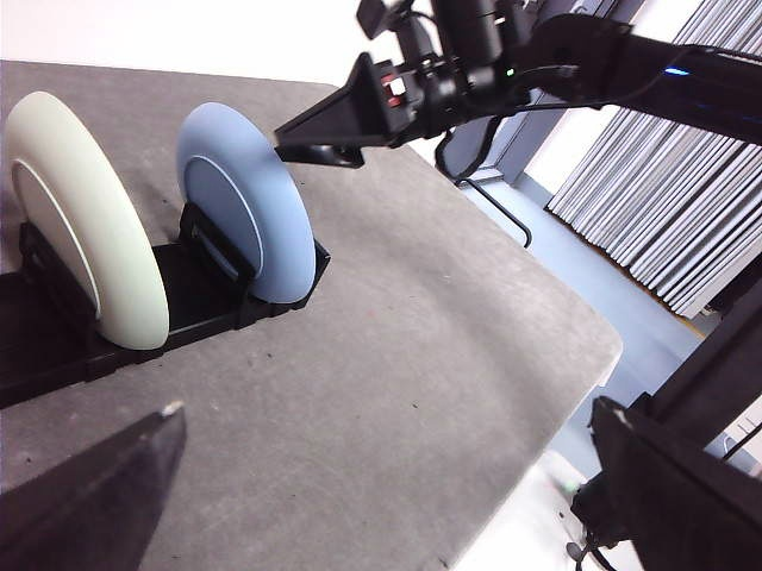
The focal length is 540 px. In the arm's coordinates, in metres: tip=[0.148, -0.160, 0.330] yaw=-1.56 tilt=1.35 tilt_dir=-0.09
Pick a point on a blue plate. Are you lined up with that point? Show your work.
Blue plate: at (233, 175)
Spot straight below the gripper: below the image
Gap right in the image ≈ -0.084 m
Gap up in the image ≈ 0.328 m
Image right, in the arm's axes = (cos(yaw), sin(yaw)) = (cos(-1.56), sin(-1.56)) = (0.011, -1.000)
Image up, in the arm's axes = (-sin(yaw), cos(yaw)) = (1.000, 0.011)
Move = gap right * image right + gap up * image up = -0.084 * (0.011, -1.000) + 0.328 * (1.000, 0.011) = (0.327, 0.088) m
Target = tip + move = (0.148, -0.160) + (0.327, 0.088) = (0.475, -0.072) m
Length of the move = sqrt(0.327^2 + 0.088^2) = 0.339 m
Lined up (within 0.02 m)? 0.339 >= 0.02, so no
